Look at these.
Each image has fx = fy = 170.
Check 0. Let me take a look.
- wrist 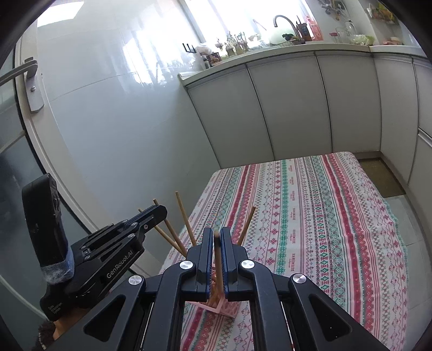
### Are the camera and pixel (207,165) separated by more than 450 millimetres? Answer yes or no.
yes

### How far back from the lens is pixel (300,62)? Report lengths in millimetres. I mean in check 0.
607 millimetres

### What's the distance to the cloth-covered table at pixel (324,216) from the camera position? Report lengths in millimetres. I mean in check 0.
351 millimetres

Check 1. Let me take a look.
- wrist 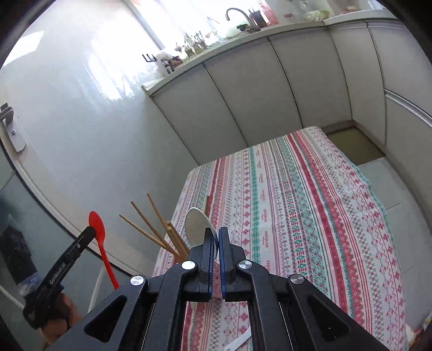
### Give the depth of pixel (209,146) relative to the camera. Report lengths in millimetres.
1149 millimetres

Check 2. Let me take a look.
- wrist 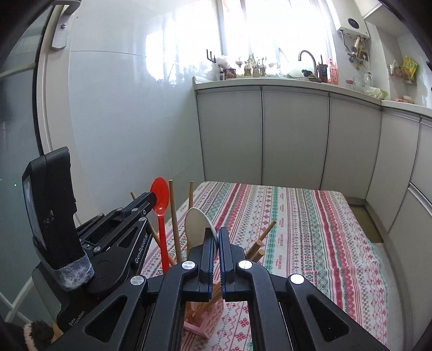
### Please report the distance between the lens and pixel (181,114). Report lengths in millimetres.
819 millimetres

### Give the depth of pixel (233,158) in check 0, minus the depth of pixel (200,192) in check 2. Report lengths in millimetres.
529 millimetres

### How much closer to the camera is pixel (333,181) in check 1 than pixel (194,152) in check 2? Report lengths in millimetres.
660 millimetres

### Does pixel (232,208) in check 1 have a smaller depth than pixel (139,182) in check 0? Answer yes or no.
yes

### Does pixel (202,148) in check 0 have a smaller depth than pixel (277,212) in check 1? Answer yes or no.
no

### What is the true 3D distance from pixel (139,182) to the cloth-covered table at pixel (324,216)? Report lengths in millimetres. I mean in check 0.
628 millimetres

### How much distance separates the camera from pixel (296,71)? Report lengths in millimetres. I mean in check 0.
652 millimetres

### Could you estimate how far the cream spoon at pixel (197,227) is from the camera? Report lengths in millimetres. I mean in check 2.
131 millimetres

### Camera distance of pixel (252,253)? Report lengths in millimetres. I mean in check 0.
354 millimetres

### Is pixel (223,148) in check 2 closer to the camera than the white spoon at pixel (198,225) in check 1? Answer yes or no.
no

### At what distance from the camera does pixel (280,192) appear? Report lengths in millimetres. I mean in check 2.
587 millimetres

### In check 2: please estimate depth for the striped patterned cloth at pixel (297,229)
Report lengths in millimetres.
412 millimetres

